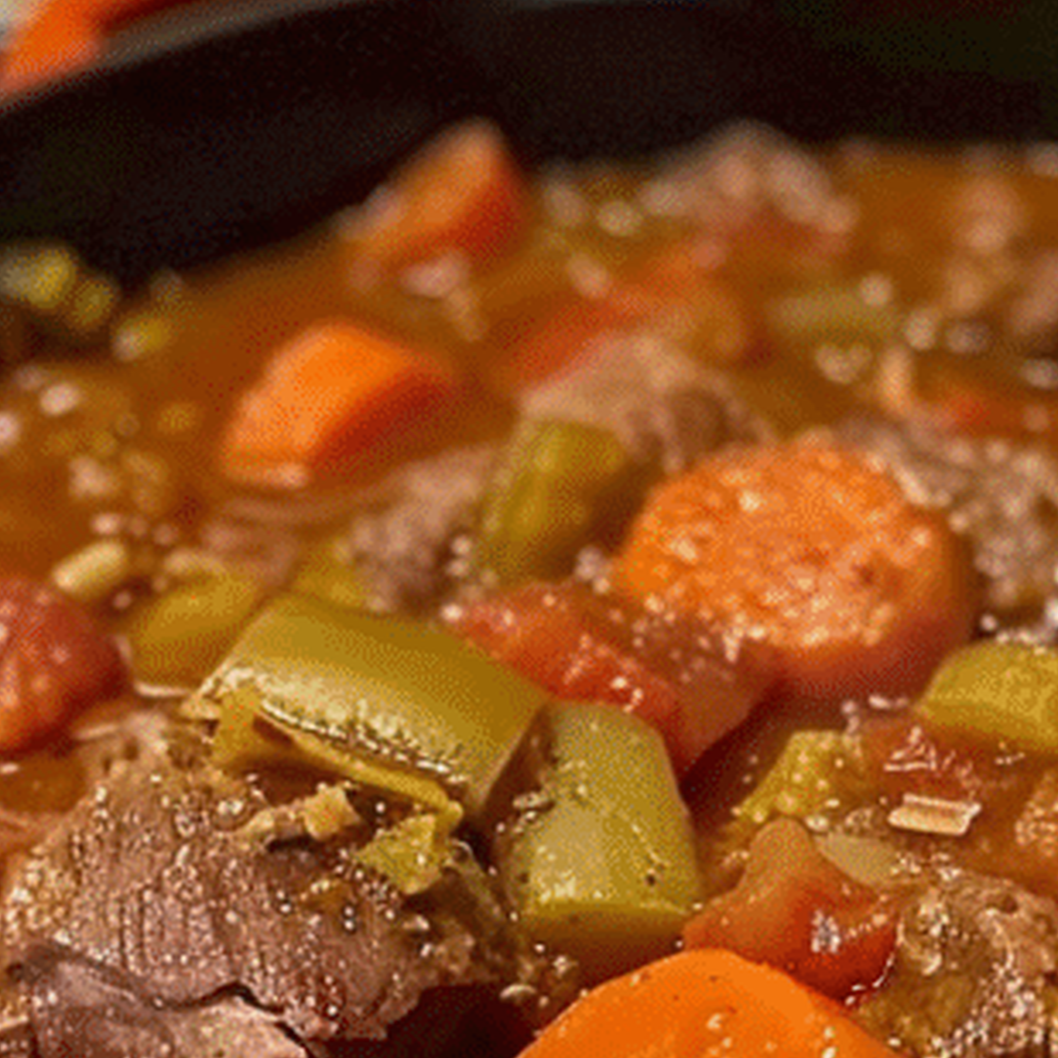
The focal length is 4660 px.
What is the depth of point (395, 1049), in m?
0.395
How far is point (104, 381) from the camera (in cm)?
53.0
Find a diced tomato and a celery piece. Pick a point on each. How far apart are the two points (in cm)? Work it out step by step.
Diced tomato: pixel (614, 659), depth ≈ 45.0 cm
Celery piece: pixel (368, 703), depth ≈ 42.2 cm
Offset in the image plane ≈ 2.0 cm
Depth offset = 45.0 - 42.2 = 2.8 cm
Total distance = √(offset in the image plane² + depth offset²) = √(2.0² + 2.8²) = 3.4 cm
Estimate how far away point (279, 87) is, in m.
0.545
